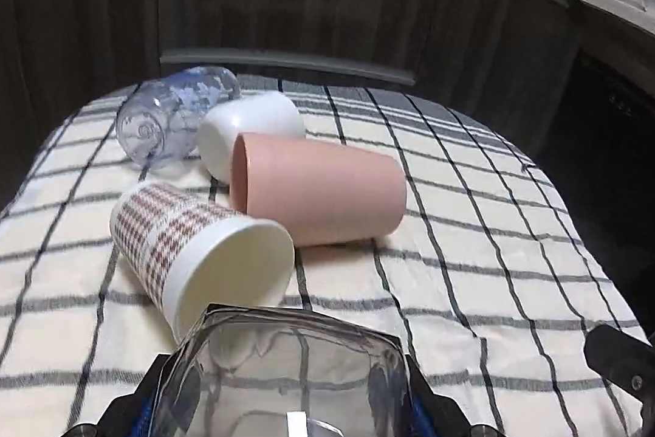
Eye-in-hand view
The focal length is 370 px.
the way the patterned paper cup at <194, 254> has to move sideways to be horizontally centred in the shot: right.
Judged by distance to the camera, the white cup at <268, 112> versus the patterned paper cup at <194, 254> is farther.
Moving the pink cup at <325, 191> over to the checked cloth at <42, 326> requires a horizontal shift in the frame to the left.
The white cup at <268, 112>, compared to the checked cloth at <42, 326>, appears on the right side in the image.
